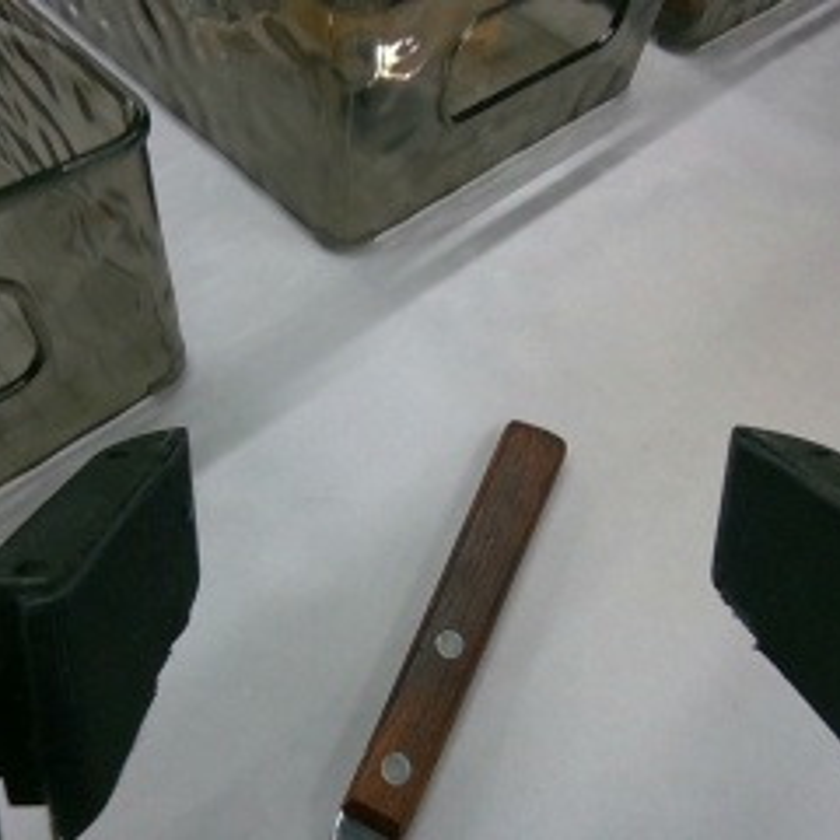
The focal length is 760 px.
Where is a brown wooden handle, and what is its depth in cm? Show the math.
Location: (407, 743)
Endpoints: (427, 616), (484, 641)
Apparent span = sqrt((484 - 427)**2 + (641 - 616)**2) = 62 px
Actual span ~ 1.3 cm
Distance from the camera = focal length * actual span / apparent span = 760 * 1.3 / 62 = 15.9 cm
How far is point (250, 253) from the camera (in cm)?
22.5
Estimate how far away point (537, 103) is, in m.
0.243
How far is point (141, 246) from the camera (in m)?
0.155
